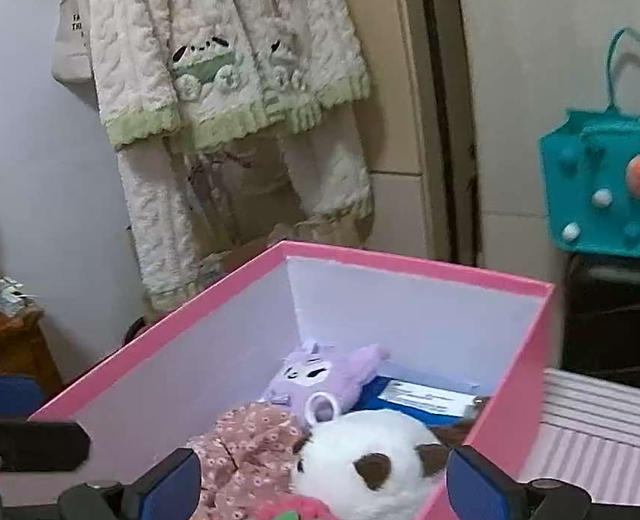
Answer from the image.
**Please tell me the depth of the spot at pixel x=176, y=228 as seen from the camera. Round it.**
Its depth is about 102cm.

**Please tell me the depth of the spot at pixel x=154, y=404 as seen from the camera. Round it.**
Its depth is about 33cm.

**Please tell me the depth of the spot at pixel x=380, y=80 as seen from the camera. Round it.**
Its depth is about 122cm.

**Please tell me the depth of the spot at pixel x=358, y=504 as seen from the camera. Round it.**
Its depth is about 26cm.

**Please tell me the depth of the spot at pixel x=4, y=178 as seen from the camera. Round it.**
Its depth is about 128cm.

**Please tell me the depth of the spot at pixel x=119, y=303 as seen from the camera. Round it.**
Its depth is about 160cm.

